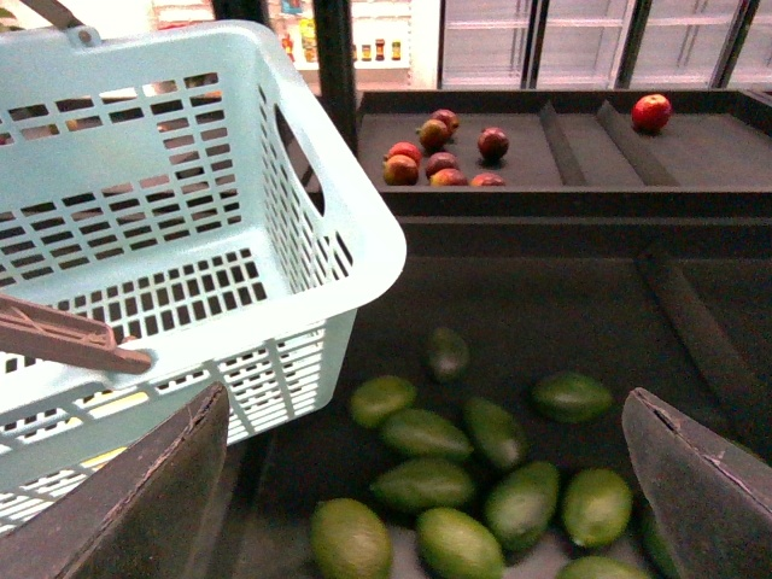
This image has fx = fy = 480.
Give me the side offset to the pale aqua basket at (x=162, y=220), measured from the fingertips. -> Left: 0.212 m
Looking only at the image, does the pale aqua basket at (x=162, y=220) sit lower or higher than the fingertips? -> Higher
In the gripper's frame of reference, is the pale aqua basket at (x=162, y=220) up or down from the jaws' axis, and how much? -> Down: 0.088 m
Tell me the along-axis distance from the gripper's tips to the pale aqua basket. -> About 0.331 m
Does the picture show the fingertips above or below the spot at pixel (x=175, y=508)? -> Above
